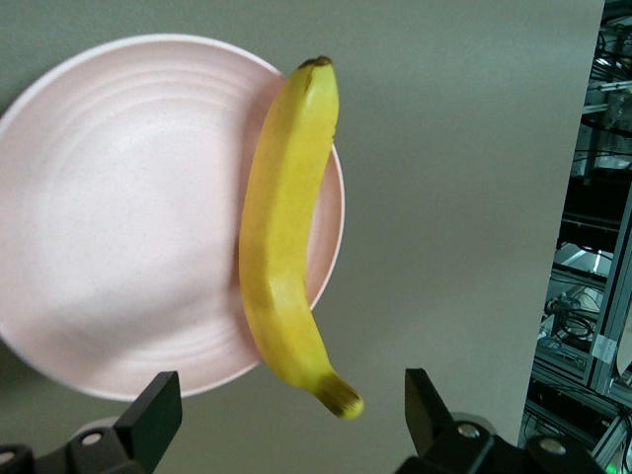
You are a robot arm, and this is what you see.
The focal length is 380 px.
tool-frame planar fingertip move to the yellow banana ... 0.006 m to the left / 0.054 m up.
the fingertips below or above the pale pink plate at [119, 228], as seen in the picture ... Below.
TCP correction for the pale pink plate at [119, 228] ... 0.090 m to the left / 0.061 m up.
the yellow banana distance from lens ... 0.212 m.
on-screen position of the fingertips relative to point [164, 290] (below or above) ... Below.
